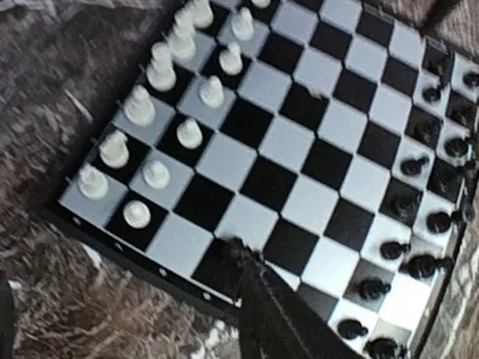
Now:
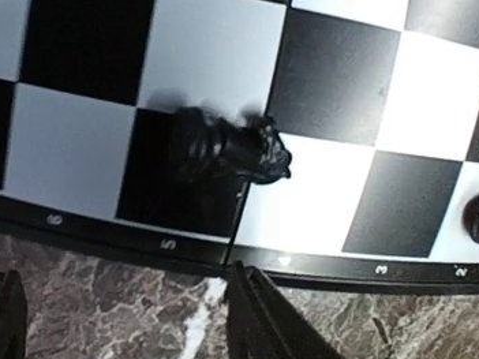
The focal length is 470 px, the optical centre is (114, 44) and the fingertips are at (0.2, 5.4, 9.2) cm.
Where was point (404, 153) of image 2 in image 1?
[313, 286]
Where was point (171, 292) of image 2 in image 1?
[190, 335]
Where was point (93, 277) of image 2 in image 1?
[155, 316]
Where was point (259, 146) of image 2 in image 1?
[258, 260]
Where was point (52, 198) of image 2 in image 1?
[165, 261]
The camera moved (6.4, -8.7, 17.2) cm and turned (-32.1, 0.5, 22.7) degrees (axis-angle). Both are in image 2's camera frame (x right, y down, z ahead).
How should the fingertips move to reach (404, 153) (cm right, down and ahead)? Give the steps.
Match in image 1: (313, 286)
Lens distortion: too large to triangulate
Estimated depth ≈ 10.8 cm
Right of the camera ≈ 7.8 cm
Down from the camera ≈ 3.0 cm
Offset = (right, down, depth) - fingertips = (7.8, 3.0, 10.8) - (0.2, 5.4, 9.2) = (7.6, -2.4, 1.6) cm
Between the fingers? no
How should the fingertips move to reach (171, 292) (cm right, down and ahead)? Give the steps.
Match in image 1: (190, 335)
Lens distortion: too large to triangulate
Estimated depth ≈ 13.7 cm
Right of the camera ≈ 1.8 cm
Down from the camera ≈ 8.0 cm
Offset = (right, down, depth) - fingertips = (1.8, 8.0, 13.7) - (0.2, 5.4, 9.2) = (1.6, 2.6, 4.5) cm
Between the fingers? no
